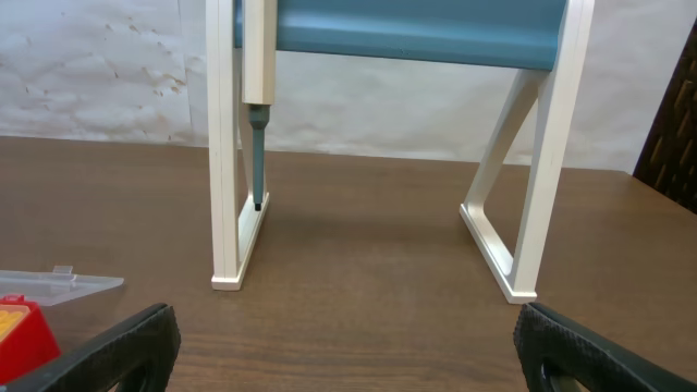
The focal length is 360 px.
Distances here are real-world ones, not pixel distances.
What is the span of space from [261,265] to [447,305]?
190mm

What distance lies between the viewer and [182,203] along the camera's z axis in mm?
463

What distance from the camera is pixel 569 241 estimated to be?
1.472 ft

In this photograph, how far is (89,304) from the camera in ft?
1.016

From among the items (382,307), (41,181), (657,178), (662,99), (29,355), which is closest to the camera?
(29,355)

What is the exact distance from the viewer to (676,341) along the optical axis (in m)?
0.321

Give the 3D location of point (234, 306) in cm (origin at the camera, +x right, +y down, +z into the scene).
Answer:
(-10.0, 9.8, 32.1)

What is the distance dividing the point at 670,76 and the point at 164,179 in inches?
34.22

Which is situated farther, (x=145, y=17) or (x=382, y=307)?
(x=145, y=17)

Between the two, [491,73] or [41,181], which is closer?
[41,181]

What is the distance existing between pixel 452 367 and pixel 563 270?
8.02 inches

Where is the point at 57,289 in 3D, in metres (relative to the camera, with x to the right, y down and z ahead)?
(-0.258, 0.081, 0.315)

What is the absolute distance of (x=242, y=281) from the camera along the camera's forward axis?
0.349 m

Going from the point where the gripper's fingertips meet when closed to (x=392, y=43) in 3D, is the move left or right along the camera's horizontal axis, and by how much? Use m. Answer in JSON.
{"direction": "right", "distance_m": 0.036}

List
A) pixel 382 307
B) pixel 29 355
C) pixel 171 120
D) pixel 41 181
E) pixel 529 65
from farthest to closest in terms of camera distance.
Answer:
pixel 171 120
pixel 41 181
pixel 382 307
pixel 529 65
pixel 29 355

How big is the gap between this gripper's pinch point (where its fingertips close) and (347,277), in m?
0.271

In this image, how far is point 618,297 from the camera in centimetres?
36.6

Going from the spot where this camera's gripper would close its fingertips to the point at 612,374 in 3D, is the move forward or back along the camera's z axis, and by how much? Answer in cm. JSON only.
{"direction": "back", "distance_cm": 3.5}

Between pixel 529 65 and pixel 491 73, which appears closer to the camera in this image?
pixel 529 65

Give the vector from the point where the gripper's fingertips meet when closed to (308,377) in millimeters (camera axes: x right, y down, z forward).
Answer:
(-28, 104, 169)

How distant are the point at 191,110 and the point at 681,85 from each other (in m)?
0.932

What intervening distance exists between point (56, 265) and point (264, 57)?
29.6 cm

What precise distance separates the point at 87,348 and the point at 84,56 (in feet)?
2.134

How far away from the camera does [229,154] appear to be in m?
0.304

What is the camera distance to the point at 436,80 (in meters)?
0.589

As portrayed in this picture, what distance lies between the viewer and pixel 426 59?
0.288 meters

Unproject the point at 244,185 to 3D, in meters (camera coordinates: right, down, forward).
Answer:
(-0.147, -0.019, 0.517)
